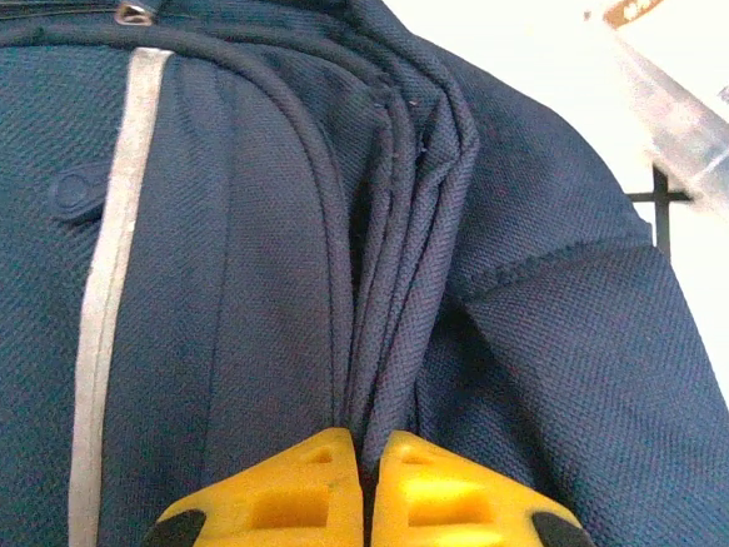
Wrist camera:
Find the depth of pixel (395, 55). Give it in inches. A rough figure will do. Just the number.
5
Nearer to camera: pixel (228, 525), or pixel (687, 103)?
pixel (228, 525)
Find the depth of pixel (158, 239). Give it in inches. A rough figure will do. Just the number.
5
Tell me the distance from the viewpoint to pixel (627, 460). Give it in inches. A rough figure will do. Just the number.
3
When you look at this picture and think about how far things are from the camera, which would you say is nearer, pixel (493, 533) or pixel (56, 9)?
pixel (493, 533)
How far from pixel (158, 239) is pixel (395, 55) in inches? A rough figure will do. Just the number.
3
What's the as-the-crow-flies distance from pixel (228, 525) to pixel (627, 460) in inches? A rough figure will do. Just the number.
3
